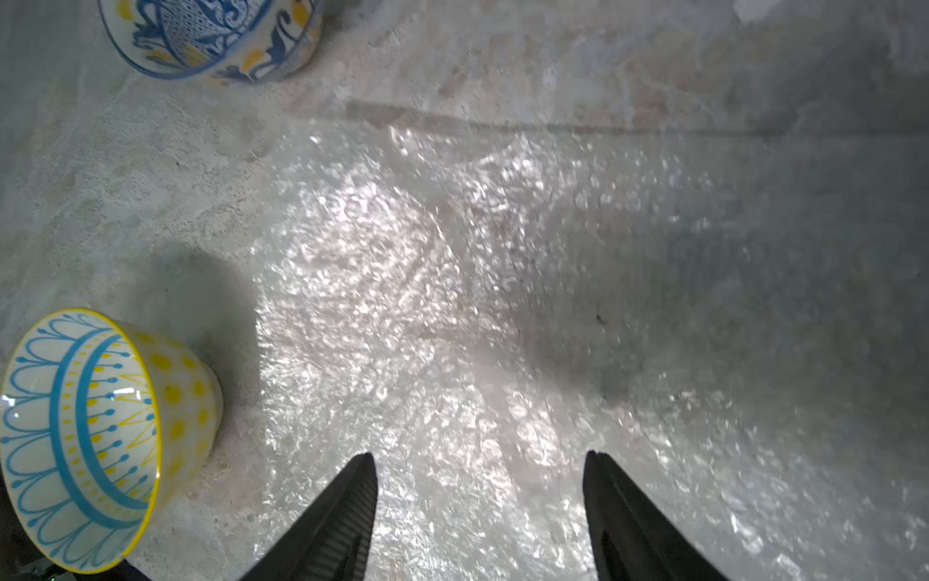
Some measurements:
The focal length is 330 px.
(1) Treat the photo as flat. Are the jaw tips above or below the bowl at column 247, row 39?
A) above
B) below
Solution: B) below
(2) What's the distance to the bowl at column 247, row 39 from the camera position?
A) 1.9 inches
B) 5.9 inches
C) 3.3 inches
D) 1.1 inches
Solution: B) 5.9 inches
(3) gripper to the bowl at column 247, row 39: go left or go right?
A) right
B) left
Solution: B) left
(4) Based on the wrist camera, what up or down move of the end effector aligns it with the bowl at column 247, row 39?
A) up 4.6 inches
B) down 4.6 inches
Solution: A) up 4.6 inches
